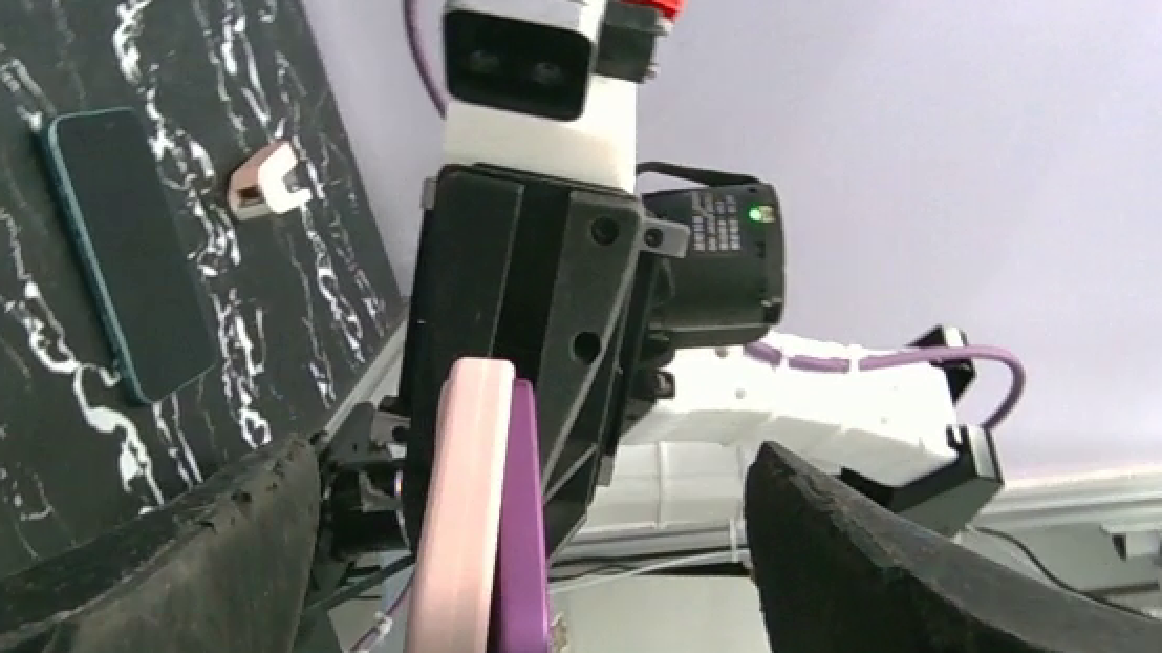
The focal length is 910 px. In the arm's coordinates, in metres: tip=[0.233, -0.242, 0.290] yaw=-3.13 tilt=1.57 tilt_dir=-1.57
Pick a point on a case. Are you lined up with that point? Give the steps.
Case: at (449, 580)
Going straight down, the gripper lands at: (507, 447)
Offset right in the picture: about -0.004 m
Offset up in the picture: about -0.024 m
Picture right, in the arm's axes = (cos(yaw), sin(yaw)) = (cos(-3.13), sin(-3.13)) = (-1.000, -0.012)
Picture up, in the arm's axes = (-sin(yaw), cos(yaw)) = (0.012, -1.000)
Move = offset right * picture right + offset up * picture up = -0.004 * (-1.000, -0.012) + (-0.024) * (0.012, -1.000) = (0.004, 0.024) m
Target = tip + move = (0.233, -0.242) + (0.004, 0.024) = (0.237, -0.218) m
Distance to move = sqrt(0.004^2 + 0.024^2) = 0.024 m
Lined up (within 0.02 m)? 0.024 >= 0.02, so no
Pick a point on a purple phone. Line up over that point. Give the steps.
Purple phone: at (517, 643)
Going straight down, the gripper lands at: (507, 447)
Offset right in the picture: about 0.003 m
Offset up in the picture: about -0.032 m
Picture right, in the arm's axes = (cos(yaw), sin(yaw)) = (cos(-3.13), sin(-3.13)) = (-1.000, -0.012)
Picture up, in the arm's axes = (-sin(yaw), cos(yaw)) = (0.012, -1.000)
Move = offset right * picture right + offset up * picture up = 0.003 * (-1.000, -0.012) + (-0.032) * (0.012, -1.000) = (-0.003, 0.032) m
Target = tip + move = (0.233, -0.242) + (-0.003, 0.032) = (0.230, -0.210) m
Distance to move = sqrt((-0.003)^2 + 0.032^2) = 0.032 m
Lined up before moving (within 0.02 m)? 0.032 >= 0.02, so no
